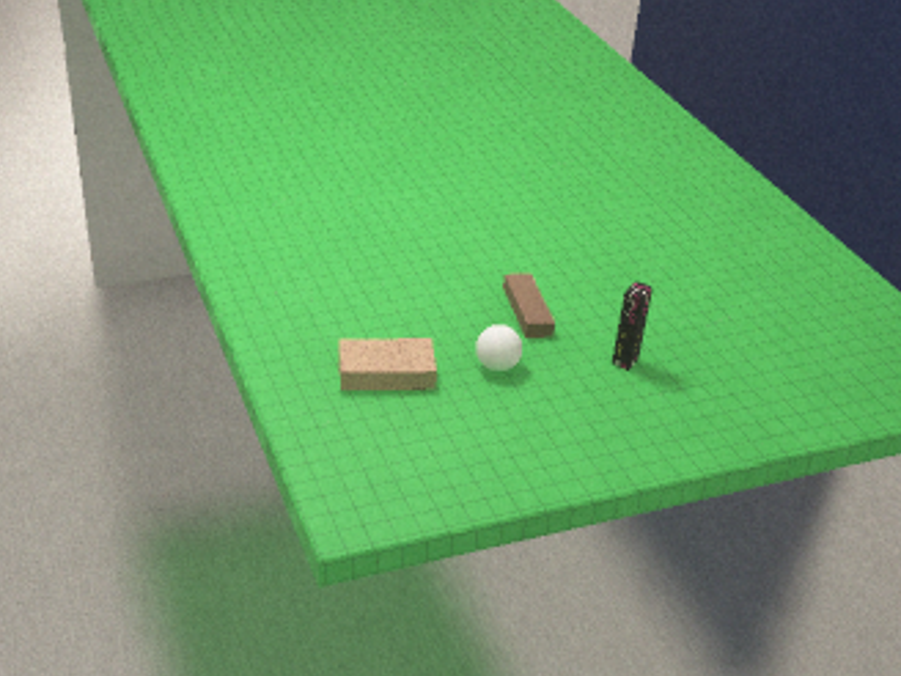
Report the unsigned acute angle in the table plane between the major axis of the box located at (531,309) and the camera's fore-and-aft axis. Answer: 15°
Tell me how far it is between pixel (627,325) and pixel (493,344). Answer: 12.6 cm
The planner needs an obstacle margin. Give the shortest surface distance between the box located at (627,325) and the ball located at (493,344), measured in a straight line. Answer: 8.8 cm
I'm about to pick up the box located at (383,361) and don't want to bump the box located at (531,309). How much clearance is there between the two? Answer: 9.9 cm
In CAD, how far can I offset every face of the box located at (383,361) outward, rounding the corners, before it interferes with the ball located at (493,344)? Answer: 4.0 cm
